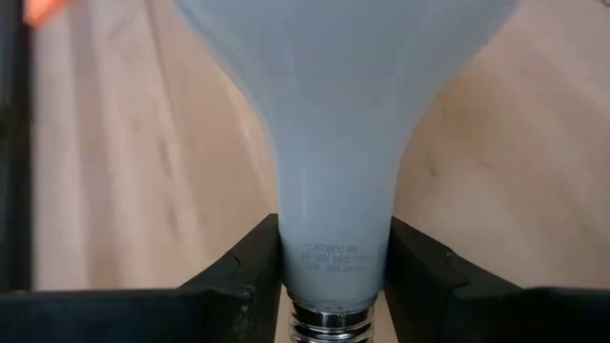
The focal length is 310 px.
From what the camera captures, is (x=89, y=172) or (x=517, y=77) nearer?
(x=517, y=77)

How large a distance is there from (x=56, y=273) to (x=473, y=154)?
28.4cm

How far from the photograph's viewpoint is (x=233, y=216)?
0.565 ft

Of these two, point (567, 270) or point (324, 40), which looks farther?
point (567, 270)

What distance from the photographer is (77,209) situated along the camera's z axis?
0.236m

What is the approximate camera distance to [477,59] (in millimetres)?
140

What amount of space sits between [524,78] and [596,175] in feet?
0.154

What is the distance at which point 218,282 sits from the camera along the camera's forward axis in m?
0.060

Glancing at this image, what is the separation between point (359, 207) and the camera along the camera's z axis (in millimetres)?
76

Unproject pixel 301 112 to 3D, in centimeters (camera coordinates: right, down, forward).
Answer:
(-0.1, -1.4, 6.8)

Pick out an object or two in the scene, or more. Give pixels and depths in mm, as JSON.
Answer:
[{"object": "bulb", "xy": [333, 143], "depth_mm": 70}]

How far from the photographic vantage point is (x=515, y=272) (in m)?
0.113

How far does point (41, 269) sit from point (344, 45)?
286 mm

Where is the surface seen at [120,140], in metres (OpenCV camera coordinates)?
(-0.145, -0.026, 0.237)

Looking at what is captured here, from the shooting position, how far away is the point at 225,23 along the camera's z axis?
6.1cm

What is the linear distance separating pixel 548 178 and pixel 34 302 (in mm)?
149

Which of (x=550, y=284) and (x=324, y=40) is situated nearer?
(x=324, y=40)

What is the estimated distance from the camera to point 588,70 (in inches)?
4.75
